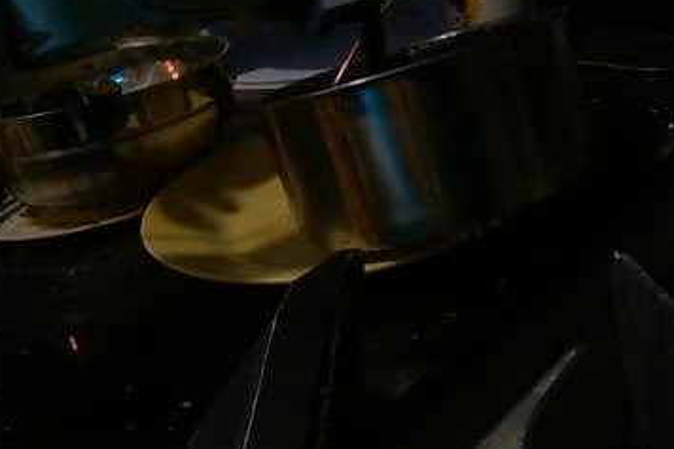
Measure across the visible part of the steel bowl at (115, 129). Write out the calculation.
True size ≈ 14.2 cm
Endpoints: (3, 186), (226, 74)
Apparent size = √((226 − 3)² + (186 − 74)²) = 250 px
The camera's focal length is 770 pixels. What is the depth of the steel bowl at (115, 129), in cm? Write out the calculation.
Depth = focal length × true size ÷ apparent size = 770 × 14.2 ÷ 250 = 43.7 cm
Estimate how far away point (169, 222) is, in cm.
40.7
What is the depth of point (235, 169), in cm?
46.5
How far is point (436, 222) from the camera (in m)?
0.297
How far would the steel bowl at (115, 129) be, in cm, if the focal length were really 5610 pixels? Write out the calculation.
Depth = focal length × true size ÷ apparent size = 5610 × 14.2 ÷ 250 = 318.6 cm
